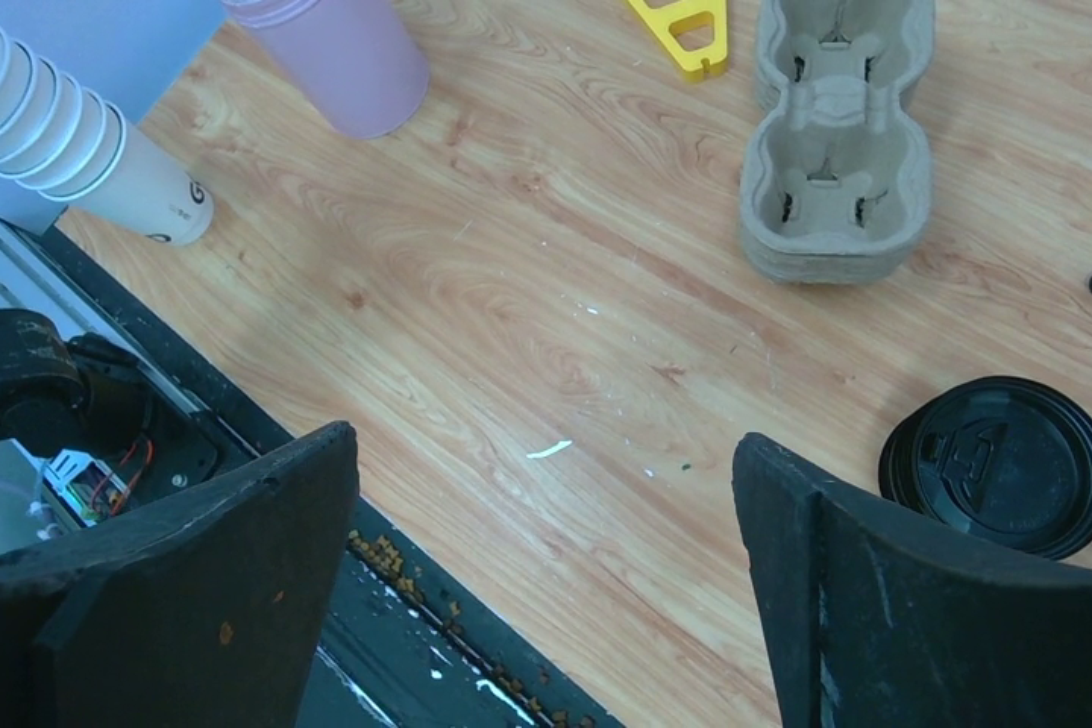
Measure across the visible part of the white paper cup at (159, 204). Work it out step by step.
Real span ≈ 9.5 cm
Edge pixels: (111, 170), (201, 233)
Span in the image = √((201 − 111)² + (233 − 170)²) = 110 px
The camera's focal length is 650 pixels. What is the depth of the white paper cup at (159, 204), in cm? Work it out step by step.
Distance = focal length × real span / span in the image = 650 × 9.5 / 110 = 56.1 cm
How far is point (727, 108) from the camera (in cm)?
50.5
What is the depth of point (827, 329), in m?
0.44
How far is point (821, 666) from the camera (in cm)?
9.5
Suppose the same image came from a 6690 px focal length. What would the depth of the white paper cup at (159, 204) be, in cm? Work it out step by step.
Distance = focal length × real span / span in the image = 6690 × 9.5 / 110 = 577.8 cm
